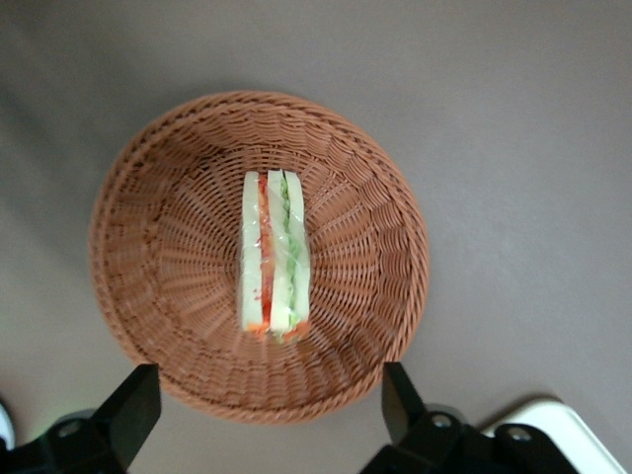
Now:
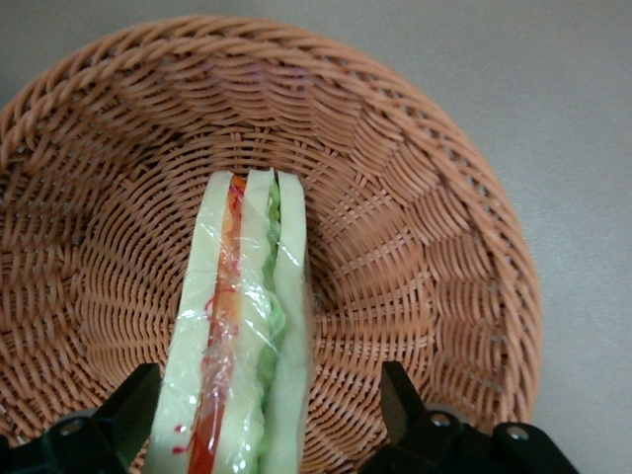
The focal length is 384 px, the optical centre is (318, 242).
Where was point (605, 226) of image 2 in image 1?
[470, 196]
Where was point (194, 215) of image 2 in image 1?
[233, 198]
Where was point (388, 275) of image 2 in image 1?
[350, 229]
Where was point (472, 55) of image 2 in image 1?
[393, 101]
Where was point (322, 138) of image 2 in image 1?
[309, 151]
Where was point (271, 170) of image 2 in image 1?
[280, 170]
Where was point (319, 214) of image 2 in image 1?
[309, 195]
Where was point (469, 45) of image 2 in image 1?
[391, 96]
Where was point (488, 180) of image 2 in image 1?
[397, 174]
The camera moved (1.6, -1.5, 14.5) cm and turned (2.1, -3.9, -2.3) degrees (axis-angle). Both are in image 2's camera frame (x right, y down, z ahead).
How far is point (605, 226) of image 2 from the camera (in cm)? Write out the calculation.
Match in image 1: (470, 196)
Lens distortion: small
Without the rotation = (470, 196) rotated by (-2.1, 3.9, 2.3) degrees = (502, 216)
Parallax in x = 502 - 605 = -103 px
Pixels from centre = 502 - 318 = 184 px
Depth = (focal length · move right - pixels from centre · move ahead) / parallax = (384 · 1.6 - 184 · 14.5) / (-103) = (614.4 - 2668) / (-103) = -2053.6 / (-103) = 19.9 cm
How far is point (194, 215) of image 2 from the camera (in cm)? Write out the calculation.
Match in image 1: (233, 198)
Lens distortion: small
Without the rotation = (233, 198) rotated by (-2.1, 3.9, 2.3) degrees = (262, 210)
Parallax in x = 262 - 194 = 68 px
Pixels from centre = 262 - 318 = -56 px
Depth = (focal length · move right - pixels from centre · move ahead) / parallax = (384 · 1.6 - (-56) · 14.5) / 68 = (614.4 - (-812)) / 68 = 1426.4 / 68 = 21.0 cm
